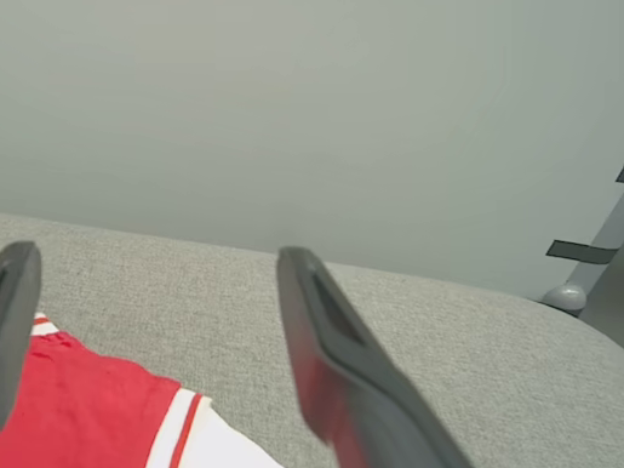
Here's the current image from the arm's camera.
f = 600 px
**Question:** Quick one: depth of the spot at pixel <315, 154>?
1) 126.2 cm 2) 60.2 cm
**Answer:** 2

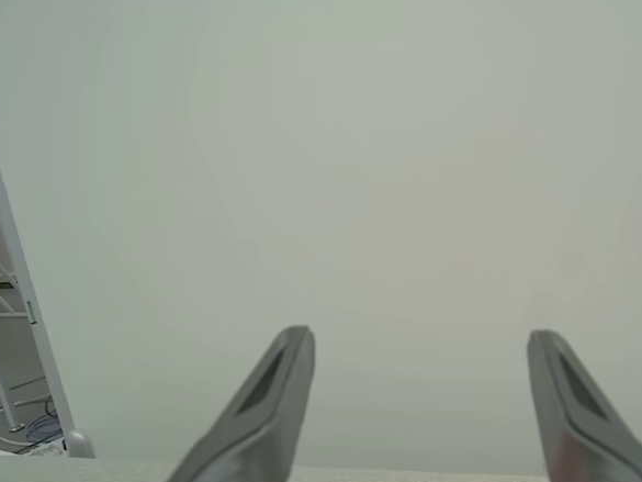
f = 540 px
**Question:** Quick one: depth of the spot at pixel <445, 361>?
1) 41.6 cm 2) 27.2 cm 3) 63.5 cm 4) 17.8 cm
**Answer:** 3

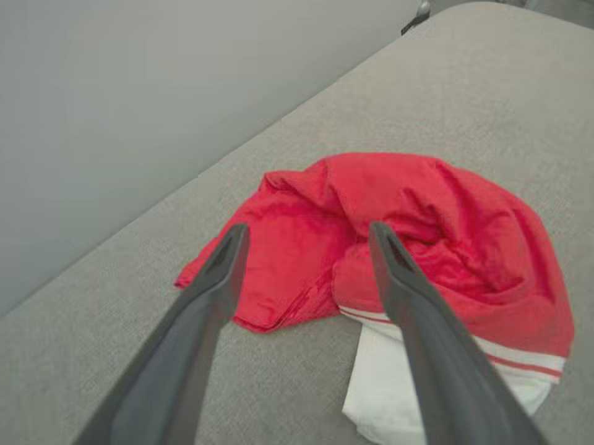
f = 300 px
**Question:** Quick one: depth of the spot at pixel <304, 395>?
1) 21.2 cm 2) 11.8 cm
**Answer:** 1

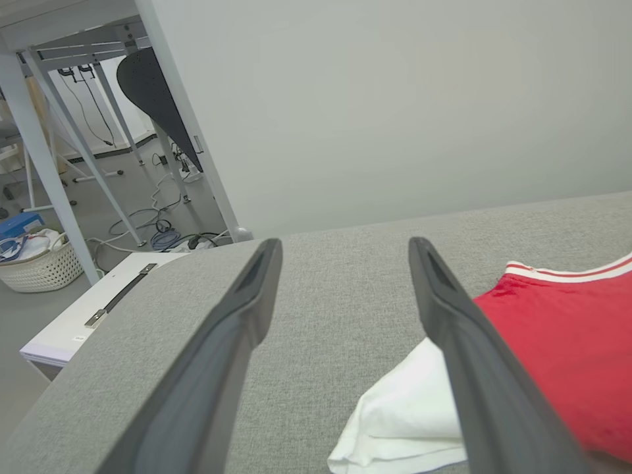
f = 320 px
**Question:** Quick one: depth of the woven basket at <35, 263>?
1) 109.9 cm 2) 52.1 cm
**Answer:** 1

